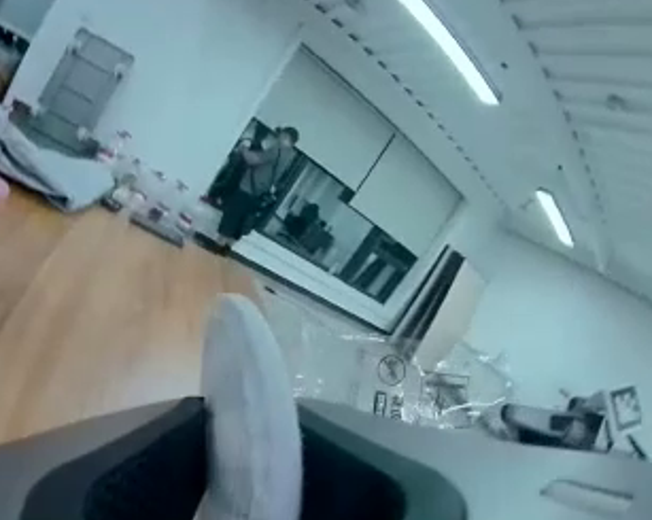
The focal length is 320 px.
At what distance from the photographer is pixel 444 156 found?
431.4cm

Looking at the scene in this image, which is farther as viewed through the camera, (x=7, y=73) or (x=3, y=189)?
(x=7, y=73)

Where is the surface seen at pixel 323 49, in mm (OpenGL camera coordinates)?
(79, 2273, -3138)

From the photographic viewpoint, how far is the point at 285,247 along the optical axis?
4.009 m

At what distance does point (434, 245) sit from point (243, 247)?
9.649 ft

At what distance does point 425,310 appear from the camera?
16.071 feet

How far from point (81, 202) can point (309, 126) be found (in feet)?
10.845

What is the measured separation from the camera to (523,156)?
3.298 metres

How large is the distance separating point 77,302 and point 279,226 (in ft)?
11.607

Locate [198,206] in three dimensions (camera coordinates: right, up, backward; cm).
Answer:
(-129.9, 55.4, -308.5)

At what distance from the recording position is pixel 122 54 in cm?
219.8

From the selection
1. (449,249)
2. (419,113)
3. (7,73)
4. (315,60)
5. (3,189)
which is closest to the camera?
(3,189)

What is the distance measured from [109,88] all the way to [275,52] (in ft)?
5.653

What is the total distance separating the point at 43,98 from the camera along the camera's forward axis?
6.378ft

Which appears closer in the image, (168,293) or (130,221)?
(168,293)

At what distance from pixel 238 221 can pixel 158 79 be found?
1648mm

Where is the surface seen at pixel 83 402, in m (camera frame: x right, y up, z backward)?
(-0.243, -0.157, -0.257)

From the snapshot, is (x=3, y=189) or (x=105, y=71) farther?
(x=105, y=71)

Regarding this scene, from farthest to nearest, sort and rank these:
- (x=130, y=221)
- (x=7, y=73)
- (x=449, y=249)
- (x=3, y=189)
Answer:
1. (x=449, y=249)
2. (x=7, y=73)
3. (x=130, y=221)
4. (x=3, y=189)

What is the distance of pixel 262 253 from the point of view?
12.695 feet

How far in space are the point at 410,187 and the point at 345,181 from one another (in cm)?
106.1

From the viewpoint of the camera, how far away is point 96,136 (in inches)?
93.54

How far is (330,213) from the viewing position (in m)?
4.122
